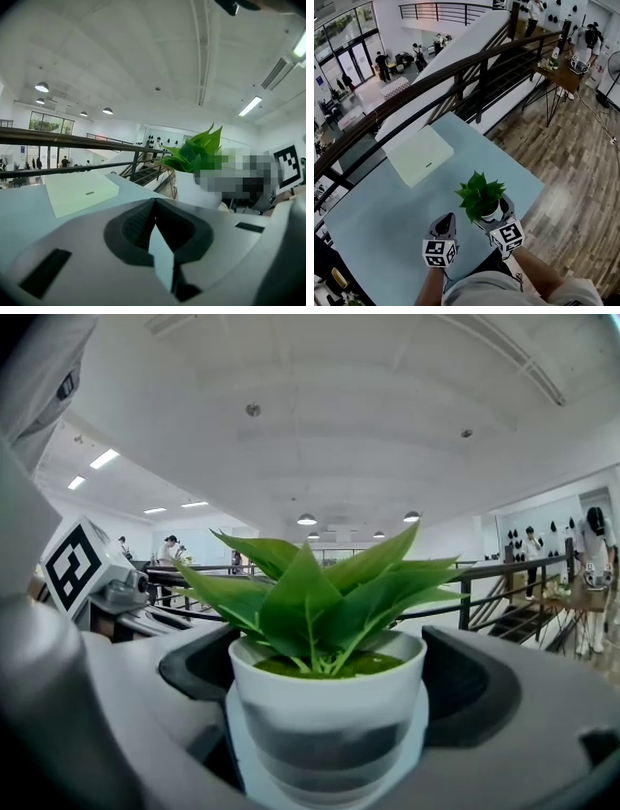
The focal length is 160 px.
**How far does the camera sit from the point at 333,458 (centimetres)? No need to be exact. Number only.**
349

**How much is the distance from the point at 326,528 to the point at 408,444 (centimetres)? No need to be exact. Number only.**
467

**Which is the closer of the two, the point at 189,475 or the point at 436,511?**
point at 189,475

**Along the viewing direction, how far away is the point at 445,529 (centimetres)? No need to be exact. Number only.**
392

